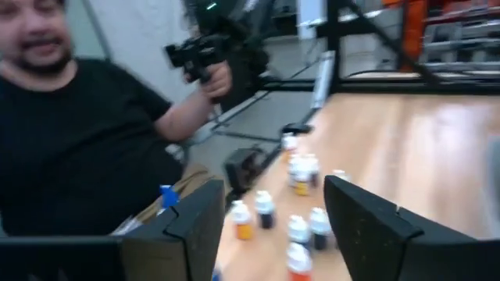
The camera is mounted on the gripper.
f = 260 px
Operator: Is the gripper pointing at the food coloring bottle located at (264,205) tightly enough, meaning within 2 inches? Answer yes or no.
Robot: no
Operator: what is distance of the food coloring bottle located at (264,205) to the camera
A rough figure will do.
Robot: Estimated at 11 inches.
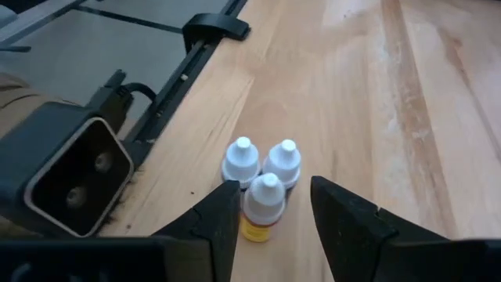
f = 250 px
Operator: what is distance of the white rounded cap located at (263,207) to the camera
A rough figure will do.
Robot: Estimated at 4 inches.
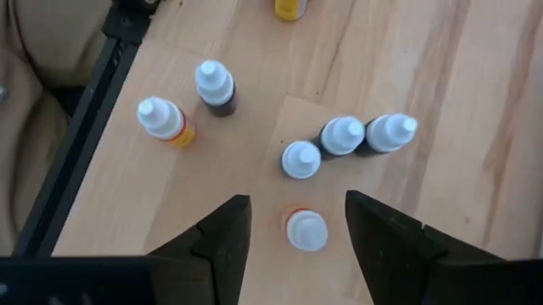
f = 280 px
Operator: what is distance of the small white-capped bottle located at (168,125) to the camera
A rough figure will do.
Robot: Estimated at 5 inches.
